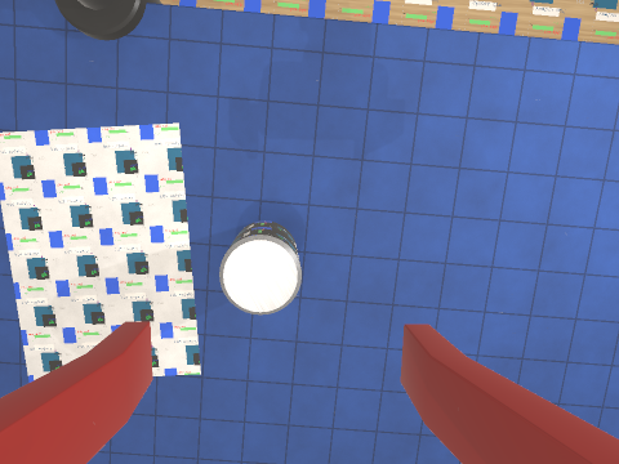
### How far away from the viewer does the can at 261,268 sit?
About 13.8 in.

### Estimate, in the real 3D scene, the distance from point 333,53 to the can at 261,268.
About 9.8 in.

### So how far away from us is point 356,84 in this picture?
About 17.3 in.

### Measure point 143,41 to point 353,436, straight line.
About 20.6 in.

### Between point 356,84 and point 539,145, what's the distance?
About 8.5 in.

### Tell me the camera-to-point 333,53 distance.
About 17.0 in.

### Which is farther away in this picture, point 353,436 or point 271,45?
Point 353,436.

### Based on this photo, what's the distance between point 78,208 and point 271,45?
About 11.1 in.

